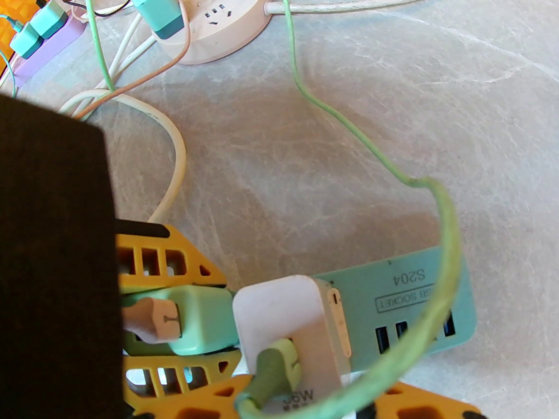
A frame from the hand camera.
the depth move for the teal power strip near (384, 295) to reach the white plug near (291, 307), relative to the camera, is closer
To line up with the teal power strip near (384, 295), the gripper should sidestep right.
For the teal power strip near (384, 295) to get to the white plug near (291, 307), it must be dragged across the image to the left.
